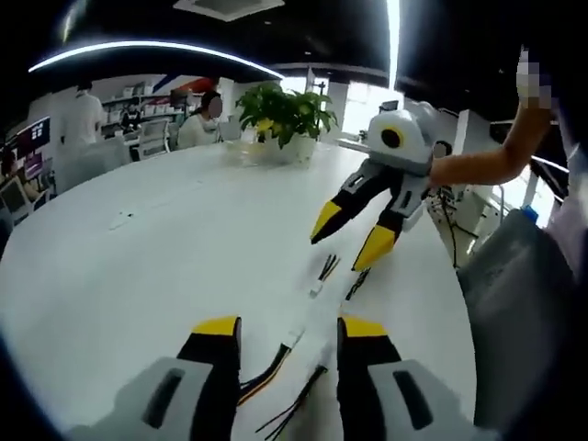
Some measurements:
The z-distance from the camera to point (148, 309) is 144 mm.
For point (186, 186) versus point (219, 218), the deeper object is point (186, 186).
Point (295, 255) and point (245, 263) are 65 mm apart.
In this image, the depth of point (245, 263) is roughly 229 mm.
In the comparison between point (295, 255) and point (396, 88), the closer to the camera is point (295, 255).
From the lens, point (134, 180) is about 453 mm away.
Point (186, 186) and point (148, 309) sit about 357 mm from each other.
